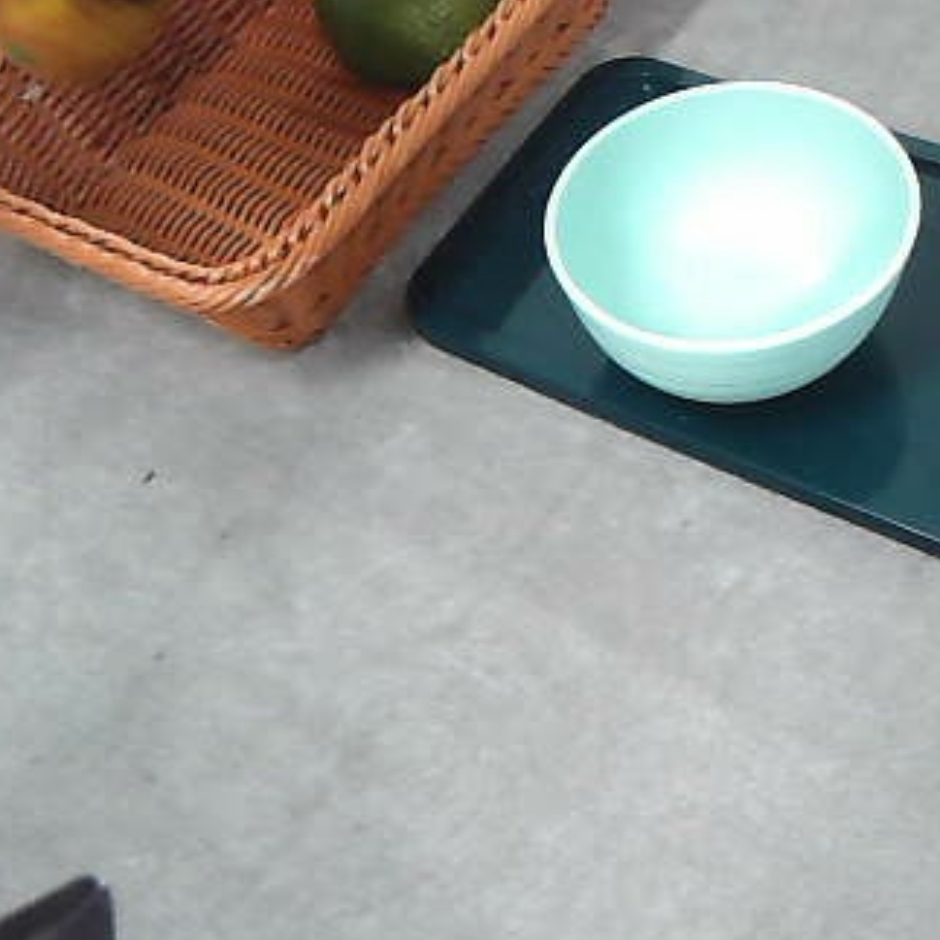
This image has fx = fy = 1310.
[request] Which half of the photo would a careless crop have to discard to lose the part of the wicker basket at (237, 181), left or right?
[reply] left
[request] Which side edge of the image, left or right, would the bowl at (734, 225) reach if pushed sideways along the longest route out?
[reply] left
